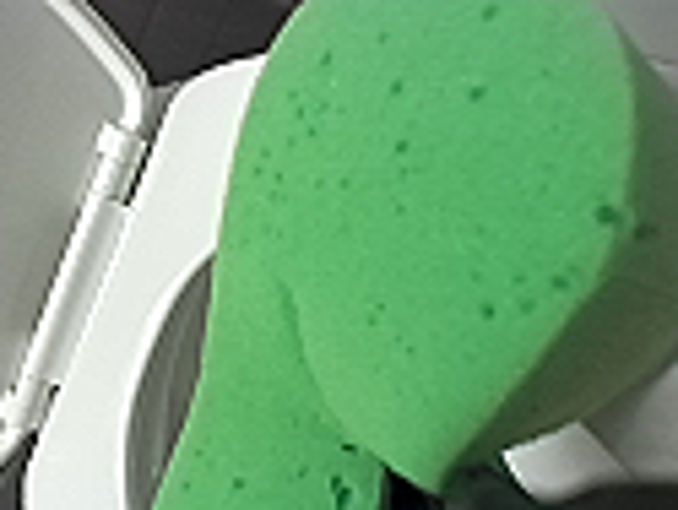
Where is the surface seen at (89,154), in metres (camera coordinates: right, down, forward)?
(-0.151, -0.061, 0.287)

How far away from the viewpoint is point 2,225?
27.6cm

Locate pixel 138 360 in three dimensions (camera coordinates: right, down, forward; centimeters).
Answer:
(-11.7, 6.2, 27.5)

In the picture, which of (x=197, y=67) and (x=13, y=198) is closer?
(x=13, y=198)

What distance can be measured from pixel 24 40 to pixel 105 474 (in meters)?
0.248

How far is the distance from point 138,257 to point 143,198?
3.6cm

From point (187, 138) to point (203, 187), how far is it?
1.30 inches

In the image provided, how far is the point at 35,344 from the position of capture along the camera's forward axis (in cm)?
29.7

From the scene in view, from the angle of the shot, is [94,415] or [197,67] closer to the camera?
[94,415]

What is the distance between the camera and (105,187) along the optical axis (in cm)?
28.4

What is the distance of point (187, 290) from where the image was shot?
10.50 inches

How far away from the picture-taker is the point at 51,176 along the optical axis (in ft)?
0.922

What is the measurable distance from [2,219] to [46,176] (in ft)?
0.114

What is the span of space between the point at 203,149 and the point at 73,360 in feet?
0.529

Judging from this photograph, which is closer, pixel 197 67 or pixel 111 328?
pixel 111 328

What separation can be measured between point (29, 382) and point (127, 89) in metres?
0.195

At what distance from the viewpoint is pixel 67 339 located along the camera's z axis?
29.6 cm

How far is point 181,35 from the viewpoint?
59.1 cm

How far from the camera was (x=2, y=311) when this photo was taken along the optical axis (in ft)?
0.957

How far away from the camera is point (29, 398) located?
11.94 inches

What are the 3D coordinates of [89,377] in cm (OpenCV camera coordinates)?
(-15.4, 7.6, 29.1)
